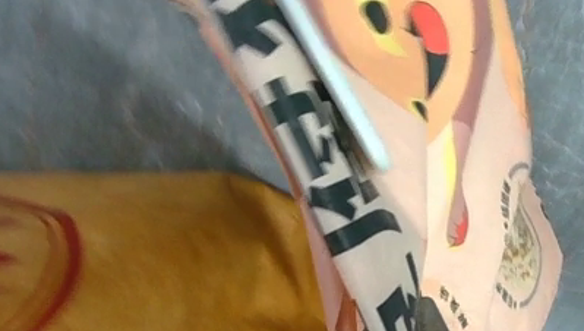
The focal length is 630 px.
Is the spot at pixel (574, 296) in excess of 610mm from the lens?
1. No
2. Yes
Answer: 1.
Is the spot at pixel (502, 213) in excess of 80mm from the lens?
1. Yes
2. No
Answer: 1.
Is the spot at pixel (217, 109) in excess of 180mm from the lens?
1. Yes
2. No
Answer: 1.
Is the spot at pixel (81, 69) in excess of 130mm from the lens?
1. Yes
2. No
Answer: 1.
